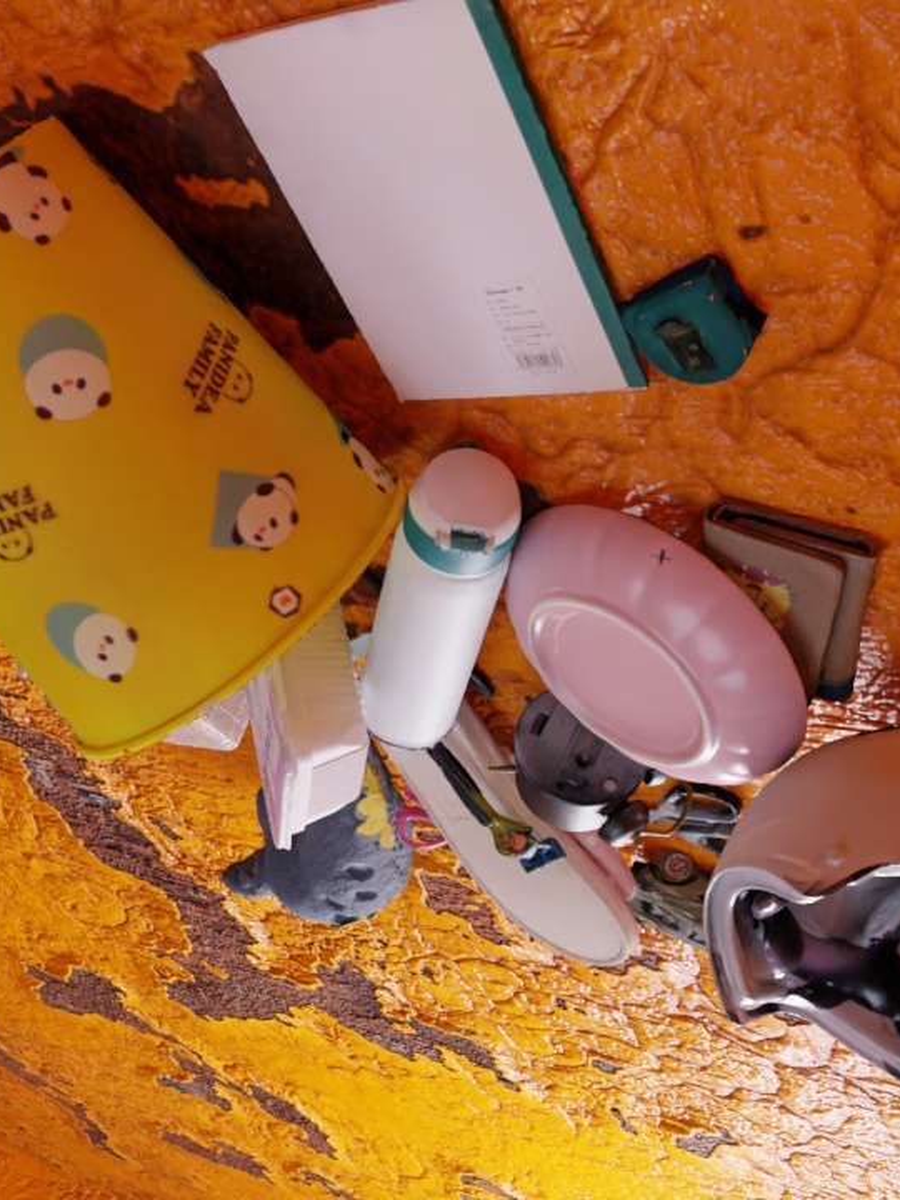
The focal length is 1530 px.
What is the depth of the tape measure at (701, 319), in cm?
67.3
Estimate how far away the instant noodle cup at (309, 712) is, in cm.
96.4
